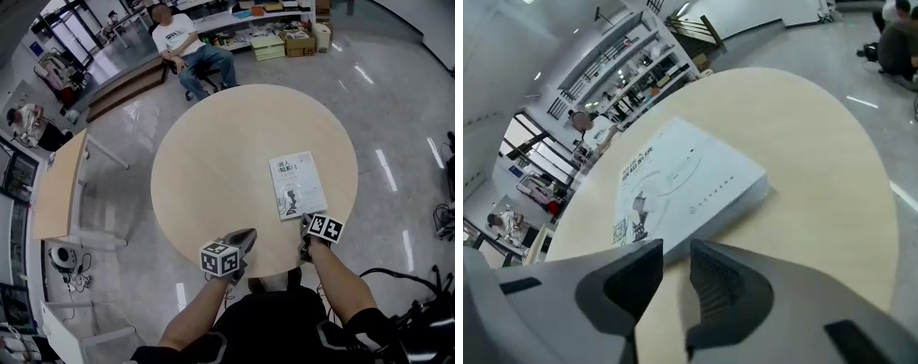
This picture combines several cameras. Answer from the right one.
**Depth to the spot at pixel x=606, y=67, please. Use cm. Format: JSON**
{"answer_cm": 147.8}

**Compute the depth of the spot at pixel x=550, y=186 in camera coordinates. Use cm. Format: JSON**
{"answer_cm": 326.9}

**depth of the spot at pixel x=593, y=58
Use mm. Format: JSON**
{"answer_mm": 1535}

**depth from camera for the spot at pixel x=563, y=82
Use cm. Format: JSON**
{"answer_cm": 132.0}

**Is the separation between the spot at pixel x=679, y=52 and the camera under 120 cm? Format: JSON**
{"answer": false}

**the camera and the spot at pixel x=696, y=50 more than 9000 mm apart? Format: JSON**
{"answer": false}

